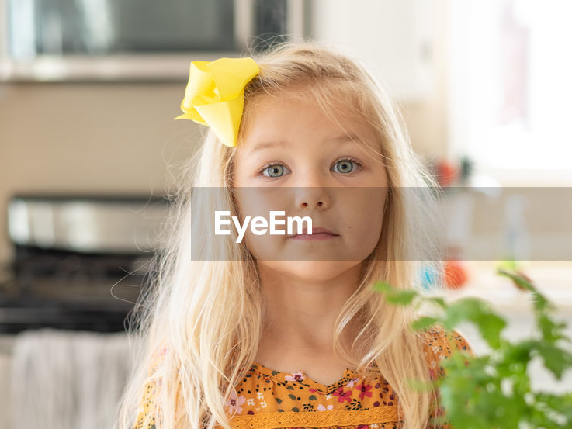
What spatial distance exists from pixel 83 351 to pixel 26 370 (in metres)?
0.15

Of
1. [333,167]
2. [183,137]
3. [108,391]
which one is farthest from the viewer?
[183,137]

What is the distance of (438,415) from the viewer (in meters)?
0.95

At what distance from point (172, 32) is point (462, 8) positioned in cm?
101

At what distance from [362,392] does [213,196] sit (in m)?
0.28

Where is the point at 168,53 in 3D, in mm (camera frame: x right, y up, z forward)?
(-331, 454, 2520)

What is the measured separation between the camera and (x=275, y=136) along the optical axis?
3.09 ft

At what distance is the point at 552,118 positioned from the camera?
2979 mm

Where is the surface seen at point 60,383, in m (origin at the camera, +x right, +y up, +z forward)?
(-0.57, -0.43, 2.26)

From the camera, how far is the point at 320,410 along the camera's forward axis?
3.12ft

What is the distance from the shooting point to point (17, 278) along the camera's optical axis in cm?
265

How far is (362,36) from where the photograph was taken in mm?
2514

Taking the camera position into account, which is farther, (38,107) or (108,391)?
(38,107)

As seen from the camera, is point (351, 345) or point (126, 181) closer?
point (351, 345)

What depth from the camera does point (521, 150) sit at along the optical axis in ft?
9.82

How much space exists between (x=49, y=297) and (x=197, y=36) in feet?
2.71

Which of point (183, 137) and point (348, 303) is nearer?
point (348, 303)

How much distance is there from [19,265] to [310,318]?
1.96m

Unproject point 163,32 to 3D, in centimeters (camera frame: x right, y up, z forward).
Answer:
(-34, 51, 252)

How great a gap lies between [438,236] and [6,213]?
2086 mm

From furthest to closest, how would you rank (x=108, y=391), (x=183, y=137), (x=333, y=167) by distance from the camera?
(x=183, y=137), (x=108, y=391), (x=333, y=167)

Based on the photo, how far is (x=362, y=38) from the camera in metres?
2.51

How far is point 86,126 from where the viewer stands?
9.66 feet
